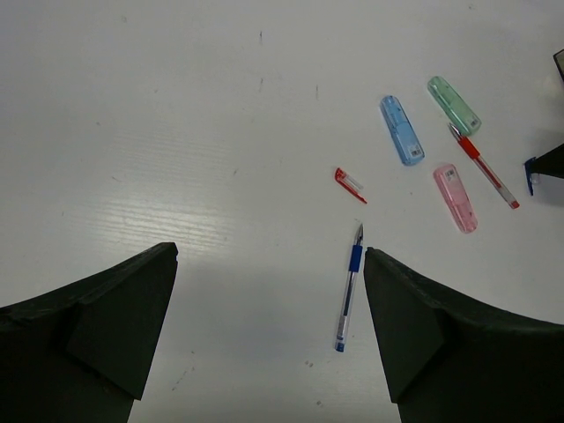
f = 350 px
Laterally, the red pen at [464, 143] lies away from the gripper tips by 23 centimetres right.
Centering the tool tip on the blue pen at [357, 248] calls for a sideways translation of 9 centimetres right.
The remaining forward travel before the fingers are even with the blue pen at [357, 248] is 13 centimetres.
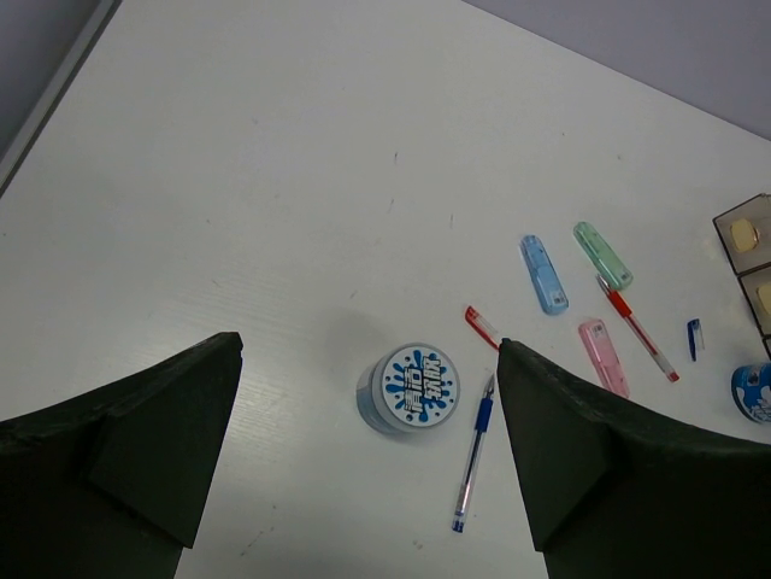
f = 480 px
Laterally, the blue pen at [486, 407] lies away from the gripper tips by 9 centimetres right.
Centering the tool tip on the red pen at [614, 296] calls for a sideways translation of 25 centimetres right.
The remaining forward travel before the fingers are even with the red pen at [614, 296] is 24 centimetres.
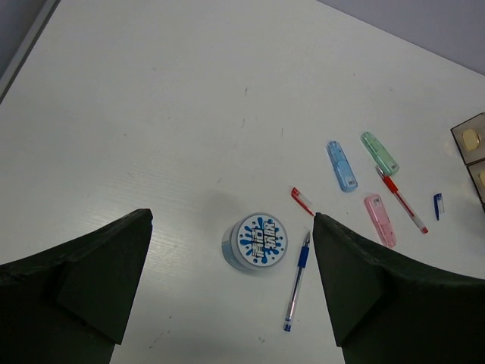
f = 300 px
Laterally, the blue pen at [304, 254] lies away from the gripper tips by 9 centimetres right.
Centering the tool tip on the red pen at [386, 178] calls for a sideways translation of 24 centimetres right.
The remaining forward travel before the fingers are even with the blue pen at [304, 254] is 11 centimetres.
